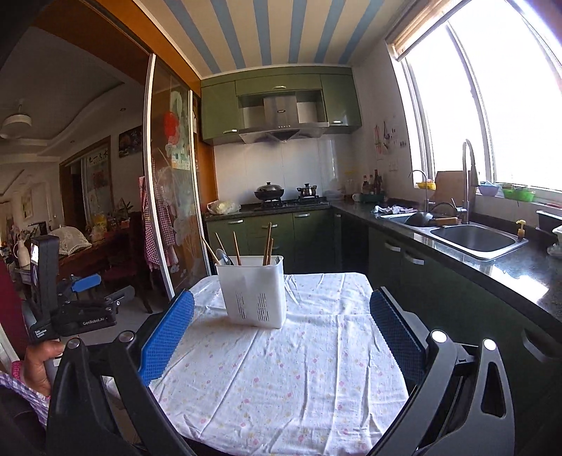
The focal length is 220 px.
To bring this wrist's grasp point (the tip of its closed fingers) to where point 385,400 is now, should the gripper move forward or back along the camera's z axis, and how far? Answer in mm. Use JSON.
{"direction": "forward", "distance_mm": 89}

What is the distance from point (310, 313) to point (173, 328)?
456 millimetres

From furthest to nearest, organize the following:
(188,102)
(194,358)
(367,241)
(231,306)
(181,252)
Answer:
(188,102), (181,252), (367,241), (231,306), (194,358)

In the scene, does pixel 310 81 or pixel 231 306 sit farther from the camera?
pixel 310 81

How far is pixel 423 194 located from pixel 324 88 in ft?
5.051

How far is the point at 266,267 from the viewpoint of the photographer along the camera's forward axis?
1.376ft

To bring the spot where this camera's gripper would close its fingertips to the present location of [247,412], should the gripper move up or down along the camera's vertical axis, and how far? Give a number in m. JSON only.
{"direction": "down", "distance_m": 0.234}

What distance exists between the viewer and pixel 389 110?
60.56 inches

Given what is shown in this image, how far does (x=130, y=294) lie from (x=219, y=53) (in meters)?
2.216

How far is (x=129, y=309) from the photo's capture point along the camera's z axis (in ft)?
5.764

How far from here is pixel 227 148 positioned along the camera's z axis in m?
2.484

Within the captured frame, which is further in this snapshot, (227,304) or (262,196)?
(262,196)

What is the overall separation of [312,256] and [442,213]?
1389mm

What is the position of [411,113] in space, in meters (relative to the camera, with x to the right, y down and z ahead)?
(1.076, -0.965, 1.320)

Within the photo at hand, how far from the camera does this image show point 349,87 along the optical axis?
6.391 ft

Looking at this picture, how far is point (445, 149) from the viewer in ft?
3.637

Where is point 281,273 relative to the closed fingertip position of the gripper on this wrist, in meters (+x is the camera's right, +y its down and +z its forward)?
(0.004, 0.051, 0.318)

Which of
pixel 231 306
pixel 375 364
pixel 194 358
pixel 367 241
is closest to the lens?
pixel 375 364

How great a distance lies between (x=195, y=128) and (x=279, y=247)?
5.082 ft

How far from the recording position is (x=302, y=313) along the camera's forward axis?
0.504 m

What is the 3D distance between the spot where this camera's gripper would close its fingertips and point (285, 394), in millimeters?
263

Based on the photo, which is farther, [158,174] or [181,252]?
[181,252]

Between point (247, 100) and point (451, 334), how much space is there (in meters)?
2.619

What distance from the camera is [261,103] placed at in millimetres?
2276

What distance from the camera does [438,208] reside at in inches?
41.10

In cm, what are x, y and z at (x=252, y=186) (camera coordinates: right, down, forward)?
(-32.2, -54.9, 257.1)

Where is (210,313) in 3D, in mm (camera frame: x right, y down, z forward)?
(-186, 220, 536)
